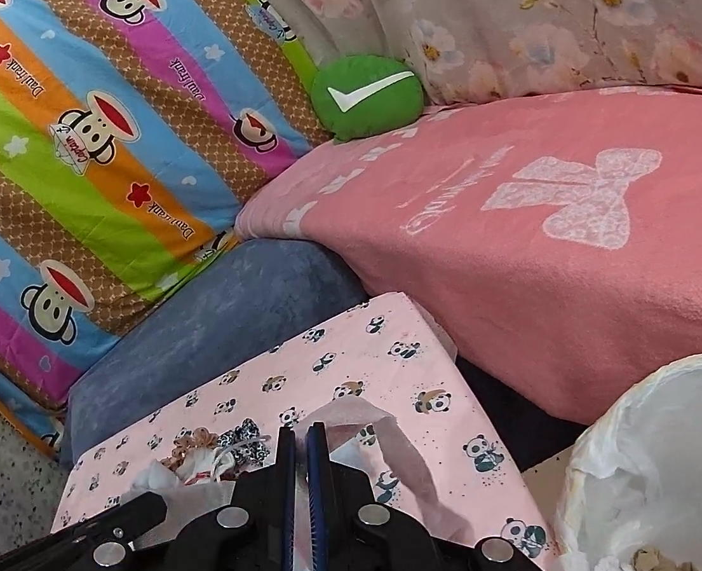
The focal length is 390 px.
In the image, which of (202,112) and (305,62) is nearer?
(202,112)

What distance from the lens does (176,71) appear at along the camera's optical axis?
893mm

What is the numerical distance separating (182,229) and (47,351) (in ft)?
1.626

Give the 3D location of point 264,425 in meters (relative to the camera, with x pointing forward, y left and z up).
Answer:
(0.419, 0.097, -0.157)

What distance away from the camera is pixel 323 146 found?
1.217 meters

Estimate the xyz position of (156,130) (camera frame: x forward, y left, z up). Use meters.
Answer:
(0.893, 0.490, 0.427)

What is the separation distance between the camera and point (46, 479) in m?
0.661

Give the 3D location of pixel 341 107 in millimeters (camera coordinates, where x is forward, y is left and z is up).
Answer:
(1154, 16, 563)

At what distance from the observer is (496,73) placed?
93.2 cm

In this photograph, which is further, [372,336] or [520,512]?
[372,336]

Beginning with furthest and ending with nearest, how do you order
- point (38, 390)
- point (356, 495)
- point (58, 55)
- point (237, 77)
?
point (237, 77), point (38, 390), point (58, 55), point (356, 495)

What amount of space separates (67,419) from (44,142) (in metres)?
0.746

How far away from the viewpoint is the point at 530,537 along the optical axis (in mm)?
204

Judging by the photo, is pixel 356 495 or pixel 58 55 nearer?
pixel 356 495

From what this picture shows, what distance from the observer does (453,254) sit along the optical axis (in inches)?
19.17

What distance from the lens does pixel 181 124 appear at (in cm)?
93.5

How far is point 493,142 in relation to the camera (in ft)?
2.279

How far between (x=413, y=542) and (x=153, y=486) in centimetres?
37.6

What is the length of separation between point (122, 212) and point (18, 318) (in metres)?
0.390

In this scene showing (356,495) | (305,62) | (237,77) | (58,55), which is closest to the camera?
(356,495)

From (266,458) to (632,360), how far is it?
0.392m

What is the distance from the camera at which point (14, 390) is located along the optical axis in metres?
0.720

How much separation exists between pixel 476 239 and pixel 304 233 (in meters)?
0.450
